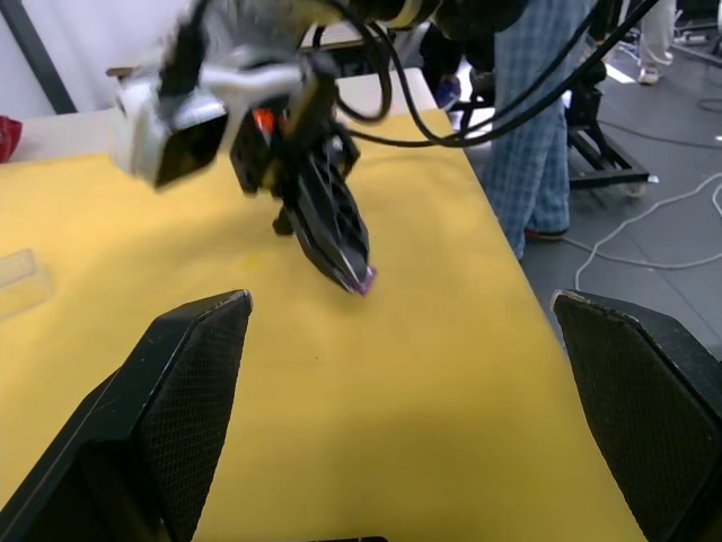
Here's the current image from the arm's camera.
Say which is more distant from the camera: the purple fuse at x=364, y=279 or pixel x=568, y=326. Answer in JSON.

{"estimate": "purple fuse at x=364, y=279"}

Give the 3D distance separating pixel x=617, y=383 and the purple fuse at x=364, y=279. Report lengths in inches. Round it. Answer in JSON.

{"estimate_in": 6}

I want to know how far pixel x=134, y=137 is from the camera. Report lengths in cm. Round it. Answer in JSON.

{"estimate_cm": 19}

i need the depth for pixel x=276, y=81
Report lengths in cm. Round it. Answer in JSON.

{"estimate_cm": 22}

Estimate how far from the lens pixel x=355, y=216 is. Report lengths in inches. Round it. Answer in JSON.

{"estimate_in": 9}

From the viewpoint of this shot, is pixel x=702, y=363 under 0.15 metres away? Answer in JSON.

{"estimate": true}

